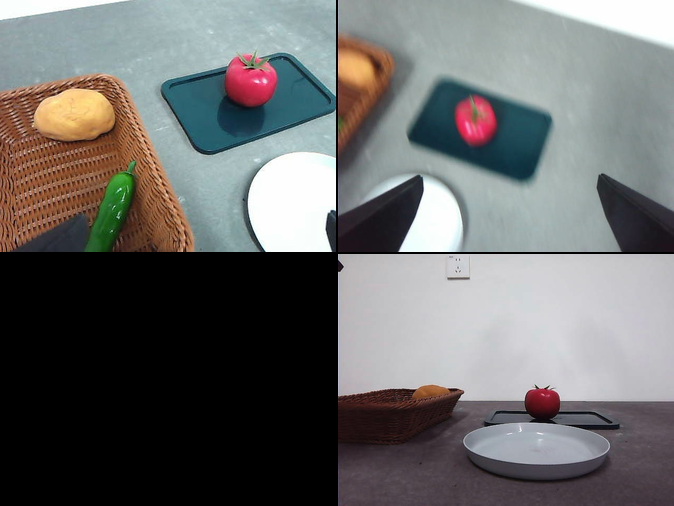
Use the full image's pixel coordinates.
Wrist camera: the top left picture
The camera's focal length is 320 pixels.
(1) What's the distance from my viewpoint to the plate at (x=316, y=214)?
Solution: 41.0 cm
(2) How far ahead of the fingertips is the basket at (x=153, y=185), measured along the gripper's pointing direction?
Solution: 21.2 cm
(3) Along the line the hand is pointing, how far ahead of the fingertips does the tray at (x=287, y=107) lie?
Solution: 41.8 cm
(4) Fingertip proximity: the tomato at (x=250, y=82) or the green chili pepper at (x=107, y=221)?
Solution: the green chili pepper
(5) Measure the sideways offset of the plate at (x=316, y=214) from the jaws.
Solution: 13.6 cm to the right
(6) Can you confirm the jaws are lined up with the basket at (x=153, y=185) to within 5 cm? (yes/no)
Solution: no
